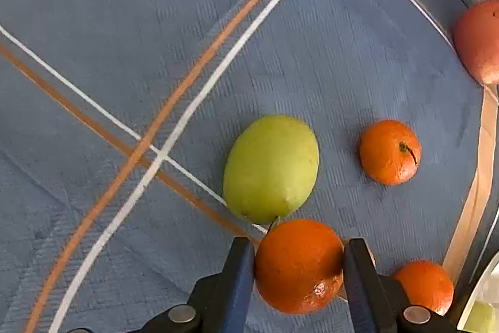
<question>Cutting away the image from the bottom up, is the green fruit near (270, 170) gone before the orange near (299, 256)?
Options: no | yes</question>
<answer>no</answer>
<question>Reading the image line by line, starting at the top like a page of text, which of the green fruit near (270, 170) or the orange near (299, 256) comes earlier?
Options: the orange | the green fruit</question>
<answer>the green fruit</answer>
